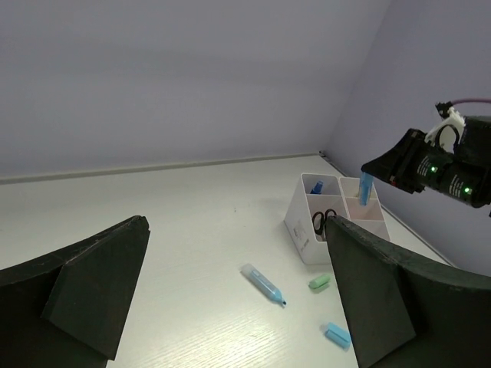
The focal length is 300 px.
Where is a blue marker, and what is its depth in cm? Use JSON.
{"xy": [253, 275], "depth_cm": 55.7}
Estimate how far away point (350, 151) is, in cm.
103.6
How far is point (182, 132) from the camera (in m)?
0.783
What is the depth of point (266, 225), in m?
0.694
